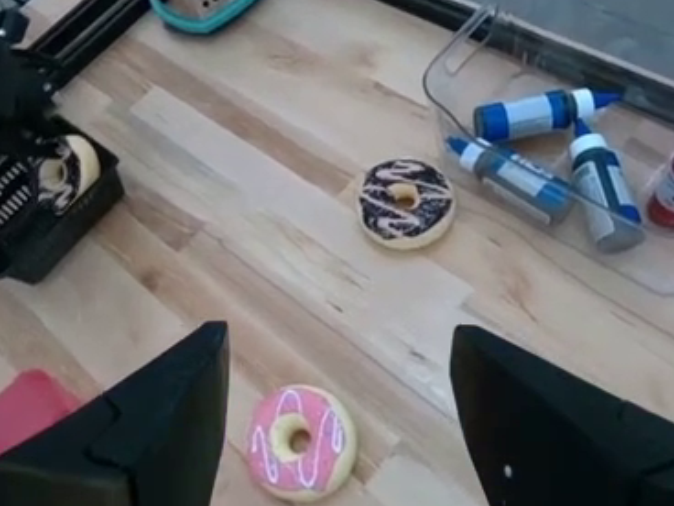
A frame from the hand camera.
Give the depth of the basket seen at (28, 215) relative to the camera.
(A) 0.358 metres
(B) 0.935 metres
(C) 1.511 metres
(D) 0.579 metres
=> D
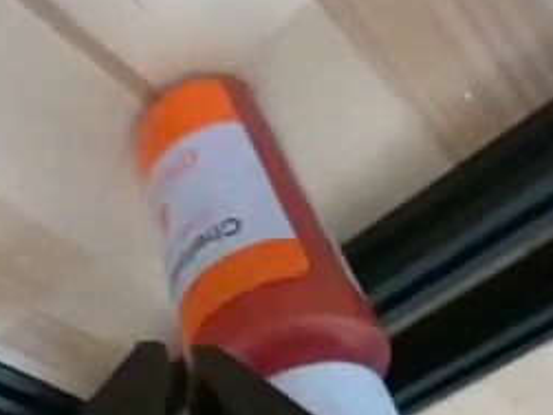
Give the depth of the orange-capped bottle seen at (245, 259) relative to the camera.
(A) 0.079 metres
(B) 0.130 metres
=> B
